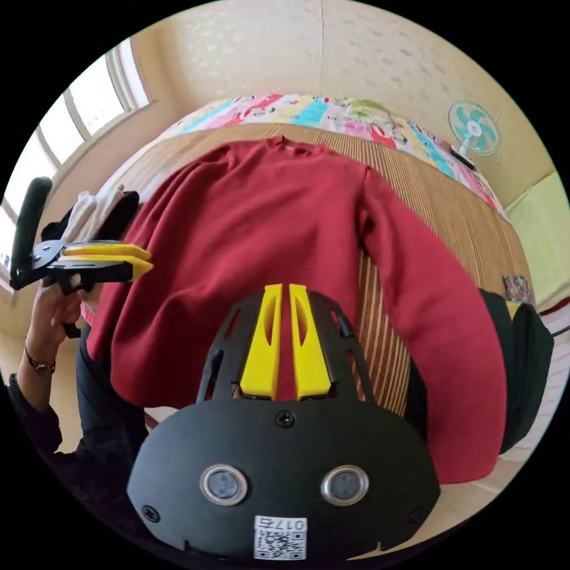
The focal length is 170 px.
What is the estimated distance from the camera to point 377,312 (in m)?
0.230

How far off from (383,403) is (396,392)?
2.9cm

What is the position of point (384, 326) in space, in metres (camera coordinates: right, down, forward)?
(0.153, 0.055, 0.223)

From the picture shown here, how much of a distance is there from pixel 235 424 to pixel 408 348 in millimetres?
272

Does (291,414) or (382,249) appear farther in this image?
(382,249)

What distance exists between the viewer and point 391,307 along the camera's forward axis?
223 millimetres

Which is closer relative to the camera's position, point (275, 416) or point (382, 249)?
point (275, 416)

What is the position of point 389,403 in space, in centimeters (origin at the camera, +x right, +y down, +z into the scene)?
(15.7, 16.9, 18.4)

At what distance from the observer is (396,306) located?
221 mm

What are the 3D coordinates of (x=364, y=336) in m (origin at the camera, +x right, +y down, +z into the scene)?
(0.117, 0.067, 0.219)

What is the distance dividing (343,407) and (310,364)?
25 mm

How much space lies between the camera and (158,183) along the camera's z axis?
15.55 inches

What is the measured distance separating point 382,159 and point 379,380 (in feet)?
2.035

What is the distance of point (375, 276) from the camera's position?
24.9cm

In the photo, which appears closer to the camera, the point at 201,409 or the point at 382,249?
the point at 201,409

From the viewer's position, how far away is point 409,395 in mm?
185

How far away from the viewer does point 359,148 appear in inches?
16.04

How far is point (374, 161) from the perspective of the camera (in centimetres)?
37.8

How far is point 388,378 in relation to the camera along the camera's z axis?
197 mm

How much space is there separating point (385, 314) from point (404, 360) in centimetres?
8.0

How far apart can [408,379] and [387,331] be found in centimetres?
9.0
